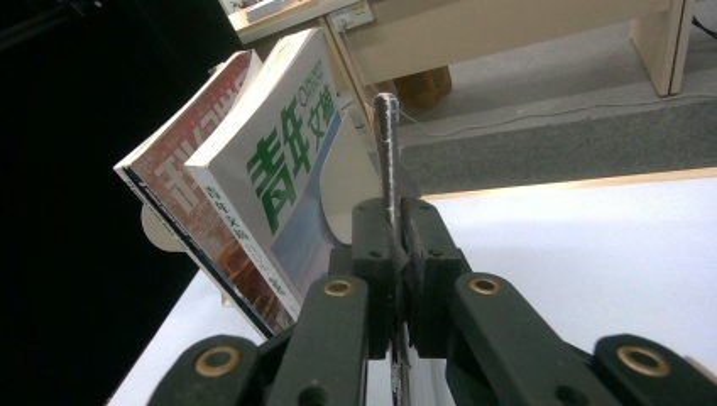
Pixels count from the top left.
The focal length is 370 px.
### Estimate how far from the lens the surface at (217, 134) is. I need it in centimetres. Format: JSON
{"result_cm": 20.9}

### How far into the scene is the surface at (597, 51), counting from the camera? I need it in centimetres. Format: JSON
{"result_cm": 178.4}

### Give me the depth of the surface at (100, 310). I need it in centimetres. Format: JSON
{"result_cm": 106.8}

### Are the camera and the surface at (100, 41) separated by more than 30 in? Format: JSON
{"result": true}

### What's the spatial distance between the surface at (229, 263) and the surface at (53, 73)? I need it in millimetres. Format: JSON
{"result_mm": 1147}

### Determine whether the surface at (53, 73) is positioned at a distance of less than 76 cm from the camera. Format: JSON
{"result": false}

